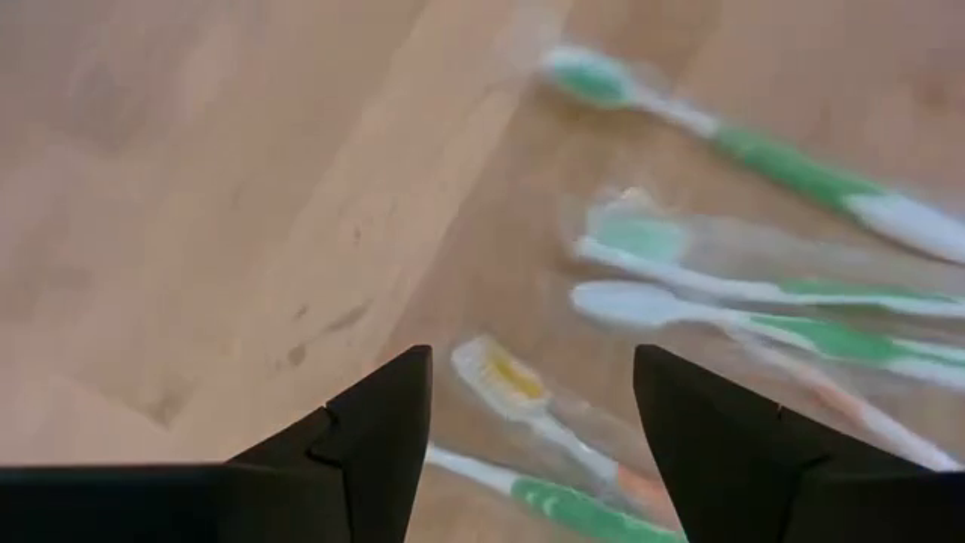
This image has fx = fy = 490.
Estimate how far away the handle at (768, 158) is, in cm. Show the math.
Actual size ≈ 5.4 cm
Edges: (714, 136), (854, 195)
Size in pixels = sqrt((854 - 714)^2 + (195 - 136)^2) = 152 px
Depth = focal length * actual size / size in pixels = 490 * 5.4 / 152 = 17.4 cm
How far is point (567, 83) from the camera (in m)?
0.174
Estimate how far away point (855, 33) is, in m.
0.183
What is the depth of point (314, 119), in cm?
16.8
